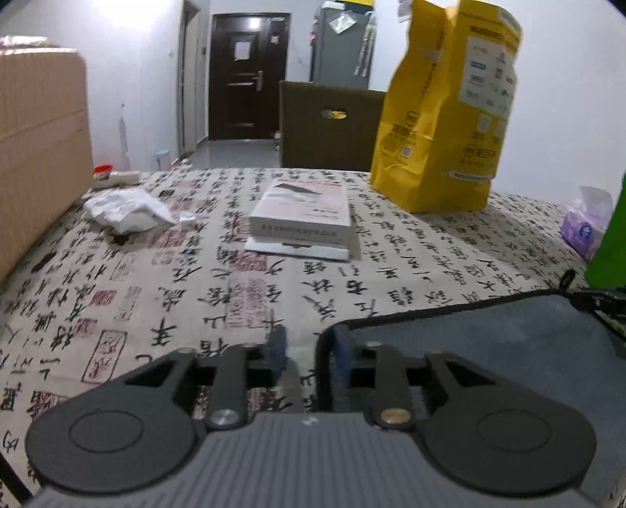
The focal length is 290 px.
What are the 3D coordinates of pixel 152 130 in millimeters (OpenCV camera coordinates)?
(-1446, -1187, 2174)

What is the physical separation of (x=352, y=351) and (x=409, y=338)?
87mm

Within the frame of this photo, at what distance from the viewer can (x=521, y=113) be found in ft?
2.63

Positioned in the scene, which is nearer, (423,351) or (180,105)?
(423,351)

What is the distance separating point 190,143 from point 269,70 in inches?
62.28

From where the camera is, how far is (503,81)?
9.85 inches

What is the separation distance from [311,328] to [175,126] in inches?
129.34

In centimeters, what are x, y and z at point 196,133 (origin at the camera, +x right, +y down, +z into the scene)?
(-153.7, -171.1, 343.7)

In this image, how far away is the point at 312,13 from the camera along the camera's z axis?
10.125 ft

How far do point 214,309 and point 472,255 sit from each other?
0.871 ft

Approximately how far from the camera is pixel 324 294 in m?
0.22

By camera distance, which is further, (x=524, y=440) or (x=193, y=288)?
(x=193, y=288)

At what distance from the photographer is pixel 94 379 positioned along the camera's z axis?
127mm

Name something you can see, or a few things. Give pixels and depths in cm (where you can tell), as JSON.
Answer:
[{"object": "tan suitcase", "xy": [39, 137]}, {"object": "white box", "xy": [301, 215], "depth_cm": 27.4}, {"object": "calligraphy-print cloth", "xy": [352, 274], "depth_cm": 24.0}, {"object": "tissue pack", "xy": [583, 231]}, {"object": "towel", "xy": [501, 352], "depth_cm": 15.8}, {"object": "yellow paper bag", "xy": [446, 117], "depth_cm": 28.9}]

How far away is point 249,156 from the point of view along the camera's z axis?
3.35 metres

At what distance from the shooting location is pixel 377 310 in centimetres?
20.5

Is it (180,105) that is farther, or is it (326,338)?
(180,105)

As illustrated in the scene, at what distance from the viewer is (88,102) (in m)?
1.69
